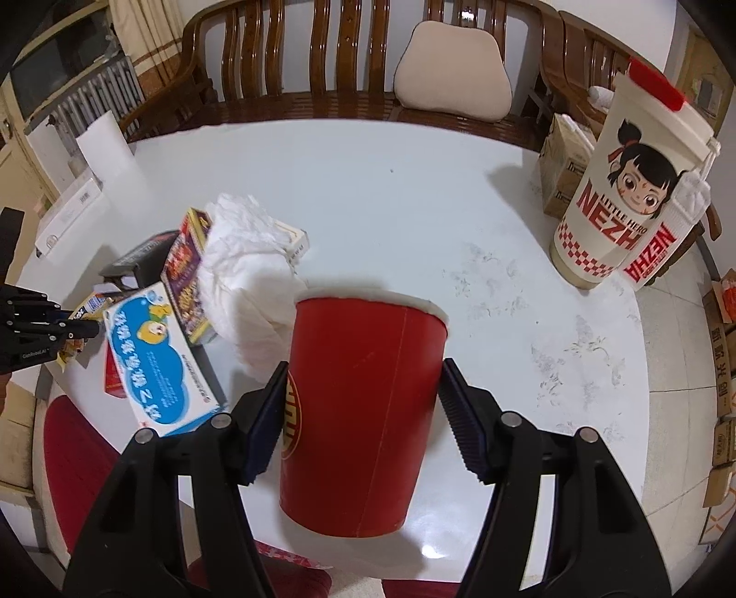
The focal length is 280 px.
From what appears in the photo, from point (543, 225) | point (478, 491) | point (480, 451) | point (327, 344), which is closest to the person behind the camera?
point (480, 451)

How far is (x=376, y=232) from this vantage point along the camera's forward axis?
24.1cm

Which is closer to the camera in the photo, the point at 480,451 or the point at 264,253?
the point at 480,451

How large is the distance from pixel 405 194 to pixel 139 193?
15.56 inches

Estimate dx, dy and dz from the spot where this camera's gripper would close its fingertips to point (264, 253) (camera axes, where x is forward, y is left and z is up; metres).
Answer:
(0.028, 0.062, 0.061)

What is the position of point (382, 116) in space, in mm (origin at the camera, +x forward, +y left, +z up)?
(834, -50, 614)

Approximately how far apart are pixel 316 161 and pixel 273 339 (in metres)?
0.234

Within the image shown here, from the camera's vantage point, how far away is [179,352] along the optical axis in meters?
0.159

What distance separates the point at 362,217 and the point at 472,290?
0.116 metres

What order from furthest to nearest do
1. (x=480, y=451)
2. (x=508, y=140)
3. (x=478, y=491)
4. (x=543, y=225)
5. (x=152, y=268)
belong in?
(x=508, y=140) > (x=543, y=225) > (x=152, y=268) > (x=478, y=491) > (x=480, y=451)

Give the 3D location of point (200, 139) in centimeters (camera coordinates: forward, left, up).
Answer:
(36.8, 28.8, 26.8)

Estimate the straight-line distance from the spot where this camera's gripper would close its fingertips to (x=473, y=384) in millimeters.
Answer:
85

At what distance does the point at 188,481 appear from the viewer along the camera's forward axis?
141mm

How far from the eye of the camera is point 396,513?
0.252 feet

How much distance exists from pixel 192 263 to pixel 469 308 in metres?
0.205

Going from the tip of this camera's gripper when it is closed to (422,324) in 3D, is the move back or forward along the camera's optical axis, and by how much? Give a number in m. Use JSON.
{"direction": "back", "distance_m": 0.039}

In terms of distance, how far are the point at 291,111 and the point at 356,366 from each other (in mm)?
1137

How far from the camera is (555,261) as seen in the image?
0.215 m

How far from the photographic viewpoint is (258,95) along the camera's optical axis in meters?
1.014

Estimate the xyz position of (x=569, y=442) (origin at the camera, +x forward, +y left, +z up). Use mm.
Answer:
(63, -64, -47)

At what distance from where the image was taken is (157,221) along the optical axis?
0.880 ft

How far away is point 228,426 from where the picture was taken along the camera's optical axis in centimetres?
6.8

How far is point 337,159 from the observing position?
30.2 cm

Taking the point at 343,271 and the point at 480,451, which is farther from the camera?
the point at 343,271

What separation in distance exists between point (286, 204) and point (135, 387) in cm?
21.4

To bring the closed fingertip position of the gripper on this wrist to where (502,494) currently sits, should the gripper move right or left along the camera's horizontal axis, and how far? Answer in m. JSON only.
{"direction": "right", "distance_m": 0.029}

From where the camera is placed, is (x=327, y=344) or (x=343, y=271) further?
(x=343, y=271)
